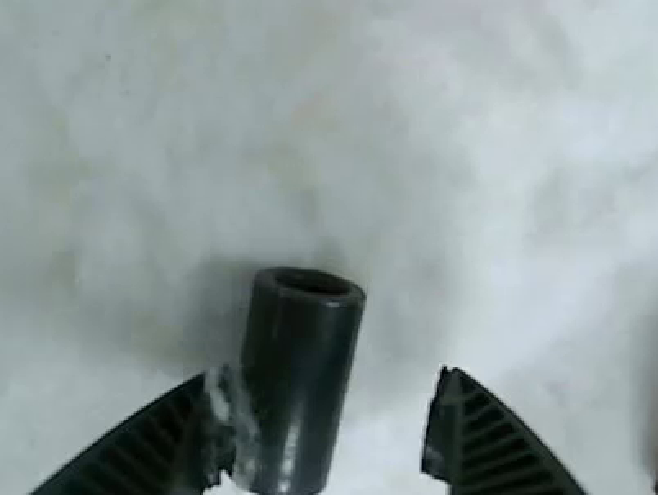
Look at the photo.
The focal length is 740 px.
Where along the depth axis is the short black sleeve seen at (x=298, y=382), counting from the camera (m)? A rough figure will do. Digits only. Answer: 0.12
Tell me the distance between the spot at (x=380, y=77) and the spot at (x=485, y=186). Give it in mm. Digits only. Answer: 26
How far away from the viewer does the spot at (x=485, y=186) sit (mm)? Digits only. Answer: 128
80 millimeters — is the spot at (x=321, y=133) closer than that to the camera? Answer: no
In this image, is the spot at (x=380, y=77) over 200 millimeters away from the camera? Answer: no
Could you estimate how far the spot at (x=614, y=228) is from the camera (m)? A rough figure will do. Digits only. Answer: 0.13
